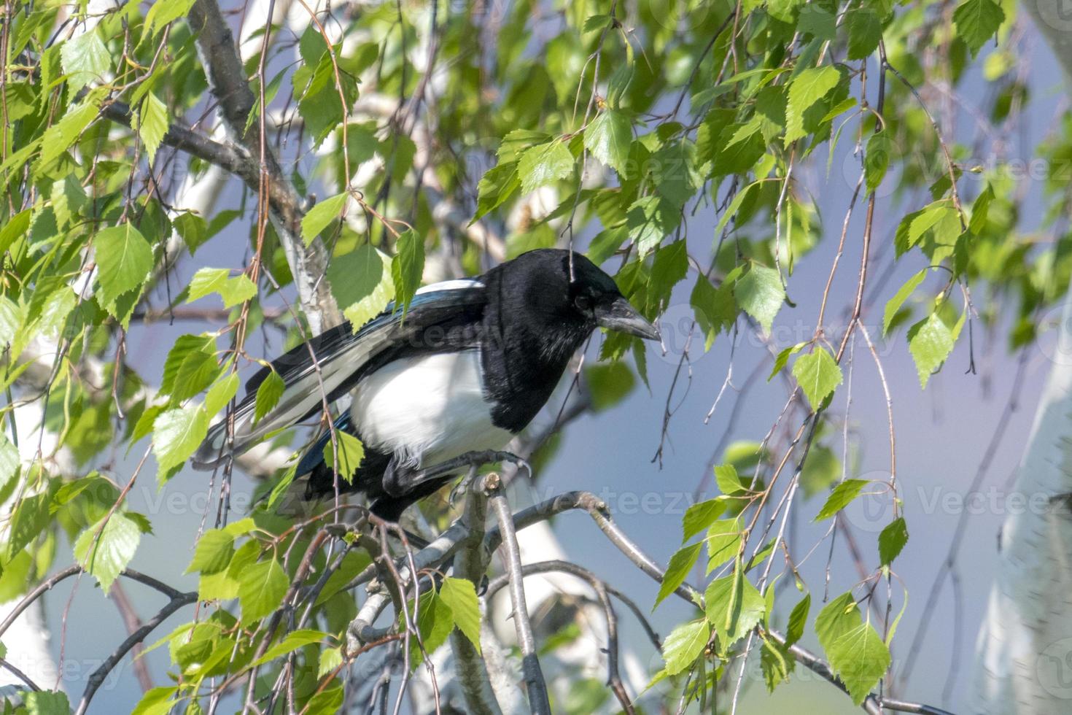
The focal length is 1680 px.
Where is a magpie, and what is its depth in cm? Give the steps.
Position in the image: (434, 374)
Opposite edges: (200, 468), (618, 290)
Size in pixels = sqrt((618 - 200)^2 + (468 - 290)^2) = 454 px
Actual size: about 20.0 cm
Distance = focal length * actual size / size in pixels = 1680 * 20.0 / 454 = 74.0 cm
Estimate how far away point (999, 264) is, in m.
0.96
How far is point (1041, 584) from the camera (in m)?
0.57
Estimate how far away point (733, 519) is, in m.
0.52
